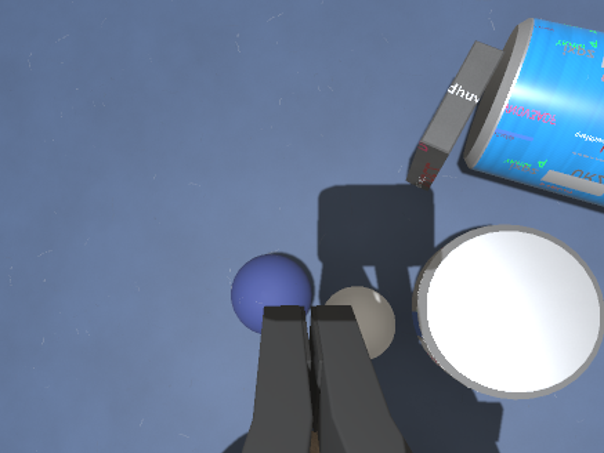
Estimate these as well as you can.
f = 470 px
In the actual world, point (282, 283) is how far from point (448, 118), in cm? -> 11
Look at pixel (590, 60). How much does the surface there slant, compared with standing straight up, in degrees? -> 79
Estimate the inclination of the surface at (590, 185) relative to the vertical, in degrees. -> 16
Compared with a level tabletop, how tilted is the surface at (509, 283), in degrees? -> 0
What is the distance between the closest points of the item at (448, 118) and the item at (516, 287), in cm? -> 3
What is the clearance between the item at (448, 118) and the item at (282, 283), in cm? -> 8
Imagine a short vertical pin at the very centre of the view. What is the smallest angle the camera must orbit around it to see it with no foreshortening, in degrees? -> 78
